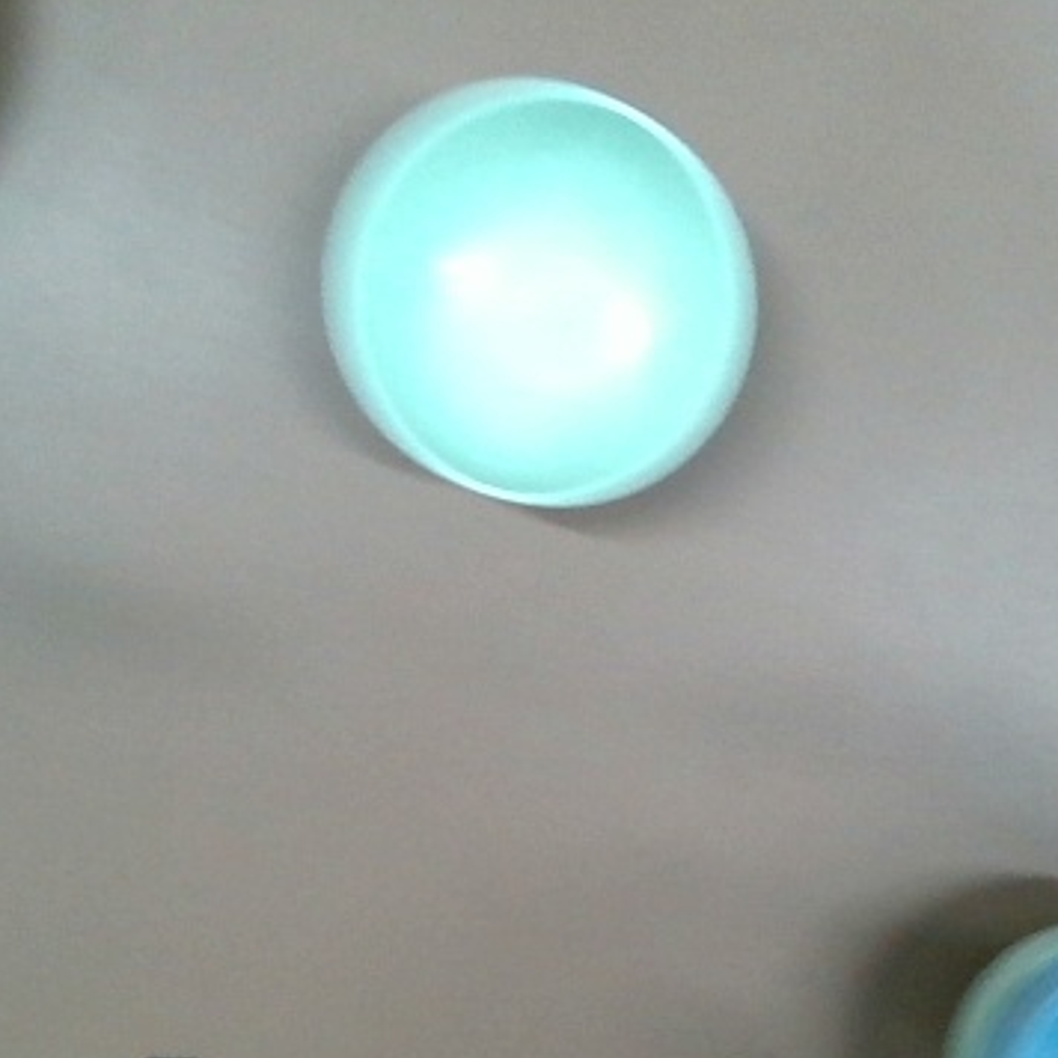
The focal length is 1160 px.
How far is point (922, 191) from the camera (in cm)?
43.4
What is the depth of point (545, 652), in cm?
45.2
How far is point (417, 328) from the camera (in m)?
0.412
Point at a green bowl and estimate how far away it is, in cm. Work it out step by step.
Position in the image: (536, 265)
Endpoints: (342, 195), (736, 391)
Apparent size = sqrt((736 - 342)^2 + (391 - 195)^2) = 440 px
True size ≈ 14.5 cm
Depth = focal length * true size / apparent size = 1160 * 14.5 / 440 = 38.2 cm
